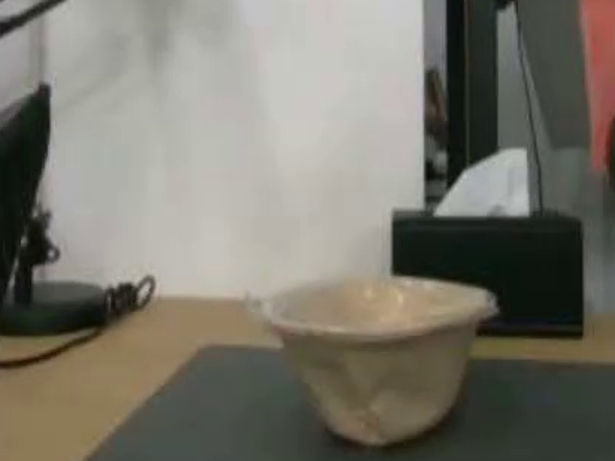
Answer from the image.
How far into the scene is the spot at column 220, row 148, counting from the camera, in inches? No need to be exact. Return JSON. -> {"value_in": 38}
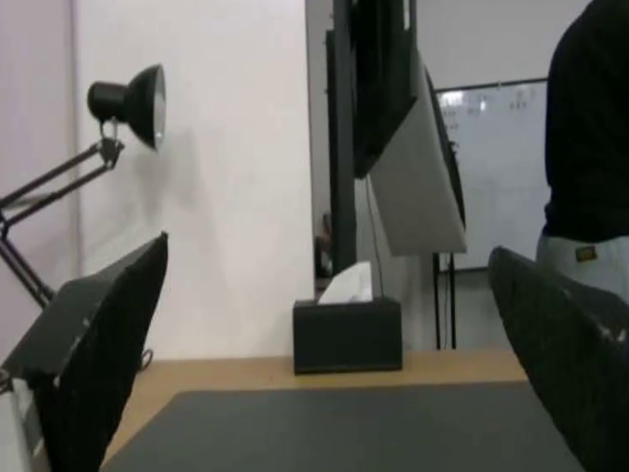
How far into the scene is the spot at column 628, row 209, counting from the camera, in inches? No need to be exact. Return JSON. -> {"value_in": 49}
